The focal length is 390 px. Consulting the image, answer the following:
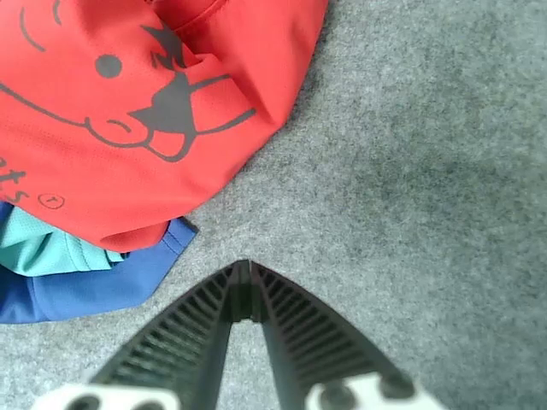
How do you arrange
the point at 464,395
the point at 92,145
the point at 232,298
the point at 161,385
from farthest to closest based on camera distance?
the point at 464,395
the point at 92,145
the point at 232,298
the point at 161,385

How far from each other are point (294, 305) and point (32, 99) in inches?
5.29

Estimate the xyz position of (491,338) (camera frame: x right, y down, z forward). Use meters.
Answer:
(0.116, 0.070, 0.204)

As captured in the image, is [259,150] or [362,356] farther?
[259,150]

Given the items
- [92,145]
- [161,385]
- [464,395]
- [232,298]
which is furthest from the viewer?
[464,395]

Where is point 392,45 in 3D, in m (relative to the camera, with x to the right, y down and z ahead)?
(0.066, -0.088, 0.214)

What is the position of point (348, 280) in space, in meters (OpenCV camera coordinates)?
(0.042, 0.041, 0.214)

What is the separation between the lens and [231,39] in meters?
0.190

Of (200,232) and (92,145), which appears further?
(200,232)

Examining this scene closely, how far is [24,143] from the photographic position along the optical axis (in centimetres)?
16.8

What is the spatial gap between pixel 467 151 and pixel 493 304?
82mm

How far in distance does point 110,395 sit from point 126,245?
147 mm

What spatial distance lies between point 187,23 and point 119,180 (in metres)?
0.087

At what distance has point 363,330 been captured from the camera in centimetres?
21.2

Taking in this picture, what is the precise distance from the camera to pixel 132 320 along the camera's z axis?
0.236 meters

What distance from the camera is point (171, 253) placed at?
22.7cm

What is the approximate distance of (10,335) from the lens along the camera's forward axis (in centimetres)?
24.7

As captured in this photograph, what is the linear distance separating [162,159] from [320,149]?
0.290 feet

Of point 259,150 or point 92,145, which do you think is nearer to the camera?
point 92,145

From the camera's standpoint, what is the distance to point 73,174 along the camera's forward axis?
17.9cm

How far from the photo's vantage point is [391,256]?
212mm

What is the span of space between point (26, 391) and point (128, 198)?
0.160 metres

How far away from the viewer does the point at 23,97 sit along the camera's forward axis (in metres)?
0.156
